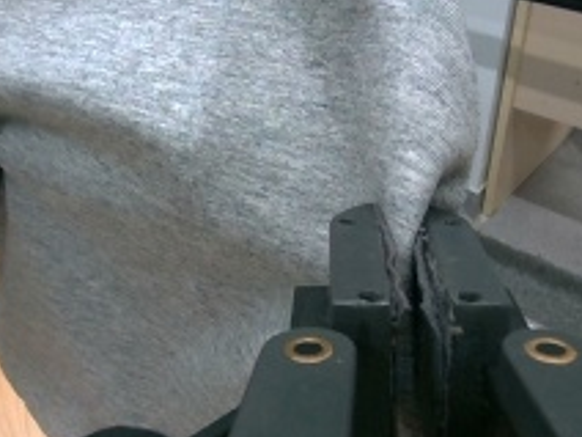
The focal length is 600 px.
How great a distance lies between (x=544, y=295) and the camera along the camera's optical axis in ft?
4.24

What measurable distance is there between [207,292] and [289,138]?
50mm

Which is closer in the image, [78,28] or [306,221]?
[306,221]

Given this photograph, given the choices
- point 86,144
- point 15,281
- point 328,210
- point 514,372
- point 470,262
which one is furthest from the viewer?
point 15,281

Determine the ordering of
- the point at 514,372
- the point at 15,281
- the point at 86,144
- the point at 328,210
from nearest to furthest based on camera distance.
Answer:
the point at 514,372 < the point at 328,210 < the point at 86,144 < the point at 15,281

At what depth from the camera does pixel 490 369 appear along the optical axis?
7.6cm

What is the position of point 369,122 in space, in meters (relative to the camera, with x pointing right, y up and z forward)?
(0.016, 0.019, 0.118)

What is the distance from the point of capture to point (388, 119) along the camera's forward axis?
0.371 feet

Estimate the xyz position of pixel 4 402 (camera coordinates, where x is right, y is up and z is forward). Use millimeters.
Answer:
(-206, -133, 450)

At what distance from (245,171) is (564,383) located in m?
0.09

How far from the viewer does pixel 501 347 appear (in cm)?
6.9

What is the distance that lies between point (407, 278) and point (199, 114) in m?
0.07

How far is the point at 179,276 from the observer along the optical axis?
0.536ft

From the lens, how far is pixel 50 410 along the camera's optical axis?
0.22 metres

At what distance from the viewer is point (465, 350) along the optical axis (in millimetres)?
77

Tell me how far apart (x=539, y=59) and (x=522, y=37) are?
0.196ft

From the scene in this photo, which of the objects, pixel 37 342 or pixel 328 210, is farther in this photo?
pixel 37 342

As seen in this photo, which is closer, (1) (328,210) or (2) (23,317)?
(1) (328,210)

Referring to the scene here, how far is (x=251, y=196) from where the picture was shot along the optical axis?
5.34 inches

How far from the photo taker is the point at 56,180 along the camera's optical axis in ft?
0.57

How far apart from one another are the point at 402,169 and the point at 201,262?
0.07m

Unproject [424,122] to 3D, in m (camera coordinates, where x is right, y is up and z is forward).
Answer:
(0.025, 0.018, 0.109)

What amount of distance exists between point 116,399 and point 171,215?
0.07m
